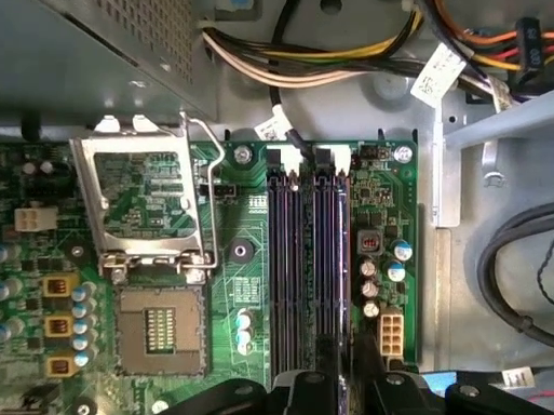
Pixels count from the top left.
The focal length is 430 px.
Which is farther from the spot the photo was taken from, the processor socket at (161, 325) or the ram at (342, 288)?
processor socket
